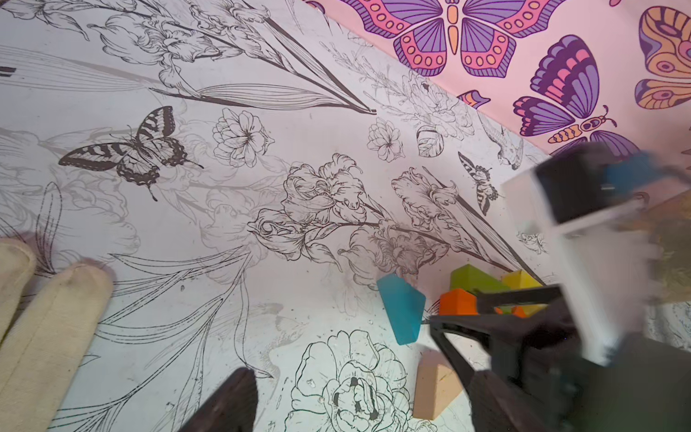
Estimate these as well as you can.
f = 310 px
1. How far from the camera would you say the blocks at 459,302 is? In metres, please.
0.300 metres
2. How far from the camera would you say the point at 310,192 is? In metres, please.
0.317 metres
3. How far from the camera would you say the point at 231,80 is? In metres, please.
0.334 metres
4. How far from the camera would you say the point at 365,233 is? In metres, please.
0.324 metres
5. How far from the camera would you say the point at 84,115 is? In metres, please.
0.259 metres
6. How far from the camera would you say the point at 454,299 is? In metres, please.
0.307 metres
